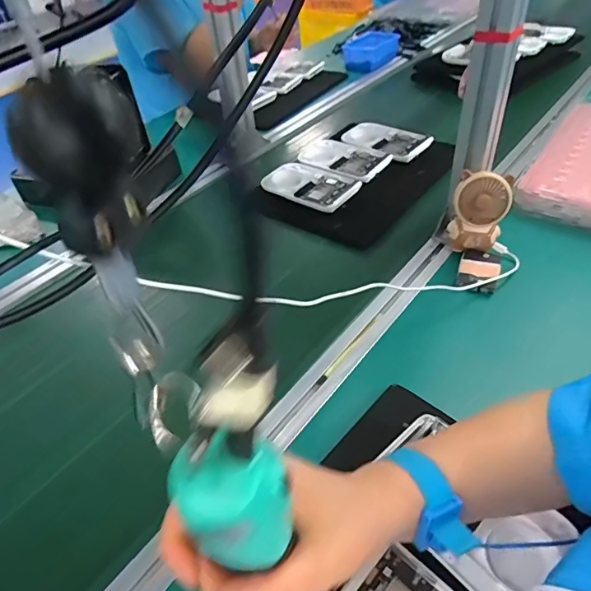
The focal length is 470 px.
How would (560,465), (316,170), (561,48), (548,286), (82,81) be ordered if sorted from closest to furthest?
(560,465) < (548,286) < (82,81) < (316,170) < (561,48)

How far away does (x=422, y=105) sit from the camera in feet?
3.75

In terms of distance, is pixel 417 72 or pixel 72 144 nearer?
pixel 72 144

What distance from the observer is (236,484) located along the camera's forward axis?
0.17 metres

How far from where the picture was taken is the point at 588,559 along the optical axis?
9.93 inches

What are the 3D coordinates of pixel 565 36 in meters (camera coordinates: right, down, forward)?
(0.583, -0.558, 1.005)

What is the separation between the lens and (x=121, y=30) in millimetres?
998

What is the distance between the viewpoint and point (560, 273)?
0.59 m

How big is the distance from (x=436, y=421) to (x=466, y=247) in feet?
0.91

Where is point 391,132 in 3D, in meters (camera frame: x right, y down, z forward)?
(0.178, -0.301, 0.864)

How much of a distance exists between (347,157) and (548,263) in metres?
0.38

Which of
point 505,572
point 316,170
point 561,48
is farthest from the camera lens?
point 561,48

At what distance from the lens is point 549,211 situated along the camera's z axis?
2.175 ft

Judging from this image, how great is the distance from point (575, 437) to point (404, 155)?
1.959 ft

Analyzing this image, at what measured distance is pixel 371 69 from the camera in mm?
1118

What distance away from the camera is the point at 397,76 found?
110.0cm

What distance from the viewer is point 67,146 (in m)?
0.74

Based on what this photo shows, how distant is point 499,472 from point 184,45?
106.4 cm

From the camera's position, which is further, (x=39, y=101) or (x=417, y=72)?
(x=417, y=72)

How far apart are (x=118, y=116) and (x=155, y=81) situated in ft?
1.30

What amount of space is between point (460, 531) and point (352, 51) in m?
1.14

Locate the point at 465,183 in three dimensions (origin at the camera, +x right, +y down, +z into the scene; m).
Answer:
(0.214, -0.141, 0.586)

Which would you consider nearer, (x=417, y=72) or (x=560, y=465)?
(x=560, y=465)
